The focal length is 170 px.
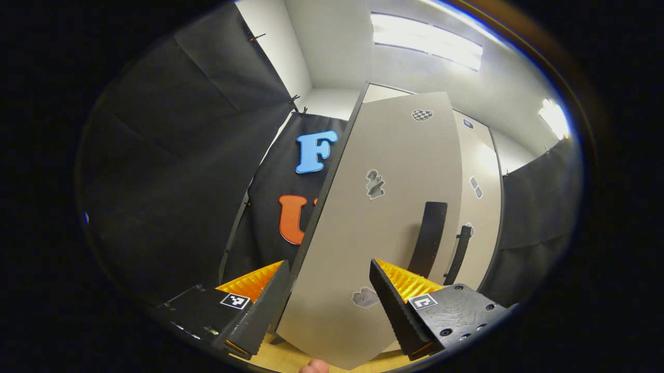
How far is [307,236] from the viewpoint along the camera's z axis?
0.991 ft

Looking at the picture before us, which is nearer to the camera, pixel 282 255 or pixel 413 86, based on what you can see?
pixel 282 255

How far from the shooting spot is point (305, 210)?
0.958m

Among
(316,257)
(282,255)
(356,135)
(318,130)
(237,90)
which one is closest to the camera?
(316,257)

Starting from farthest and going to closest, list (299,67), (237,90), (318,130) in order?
(299,67)
(318,130)
(237,90)

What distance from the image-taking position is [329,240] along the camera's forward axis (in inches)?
11.08

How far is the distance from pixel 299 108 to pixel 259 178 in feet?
2.658

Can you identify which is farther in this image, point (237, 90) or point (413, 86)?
point (413, 86)

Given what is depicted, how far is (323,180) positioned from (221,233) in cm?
71.6

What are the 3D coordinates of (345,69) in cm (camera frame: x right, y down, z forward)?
(21.1, -190.6, 175.3)

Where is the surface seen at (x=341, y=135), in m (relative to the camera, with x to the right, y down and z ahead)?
(0.072, -0.420, 1.100)

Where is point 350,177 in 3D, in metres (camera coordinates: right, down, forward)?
(0.038, -0.026, 0.319)

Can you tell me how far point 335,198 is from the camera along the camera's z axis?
314 mm

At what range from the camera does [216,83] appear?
442mm

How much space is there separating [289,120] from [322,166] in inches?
21.13

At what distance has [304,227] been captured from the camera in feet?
3.037

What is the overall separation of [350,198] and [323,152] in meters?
0.823

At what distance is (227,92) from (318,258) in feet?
2.791

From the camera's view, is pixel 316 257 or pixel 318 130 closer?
pixel 316 257

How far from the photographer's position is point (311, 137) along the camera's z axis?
1102 mm

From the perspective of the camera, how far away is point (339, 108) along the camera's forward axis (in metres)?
2.041

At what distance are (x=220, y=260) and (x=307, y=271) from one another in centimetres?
83.1

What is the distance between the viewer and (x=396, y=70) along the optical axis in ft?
4.920
